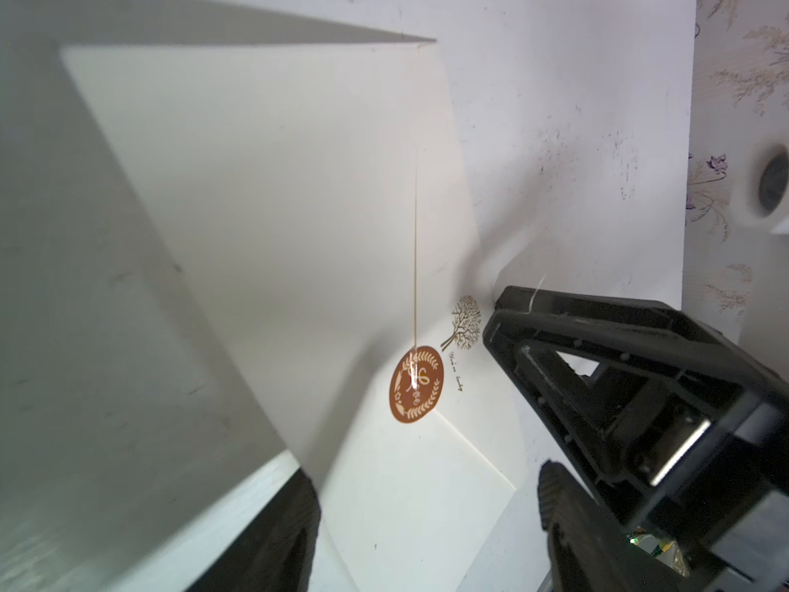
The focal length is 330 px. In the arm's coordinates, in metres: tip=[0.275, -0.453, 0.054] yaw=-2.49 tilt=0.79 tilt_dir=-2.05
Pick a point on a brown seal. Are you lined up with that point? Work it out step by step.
Brown seal: pixel (416, 384)
Spot straight below the gripper: (368, 423)
Offset right in the image: about 0.022 m
Offset up in the image: about 0.008 m
Image right, in the arm's axes = (cos(yaw), sin(yaw)) = (cos(-2.49), sin(-2.49)) = (-0.795, -0.606)
Image up, in the arm's axes = (-sin(yaw), cos(yaw)) = (0.606, -0.795)
Move = offset right * image right + offset up * image up = 0.022 * (-0.795, -0.606) + 0.008 * (0.606, -0.795) = (-0.013, -0.020) m
New position = tip + move = (0.275, -0.453) + (-0.013, -0.020) = (0.262, -0.473) m
Length of the move = sqrt((-0.013)^2 + (-0.020)^2) = 0.024 m
Lined up (within 0.02 m)? 0.024 >= 0.02, so no
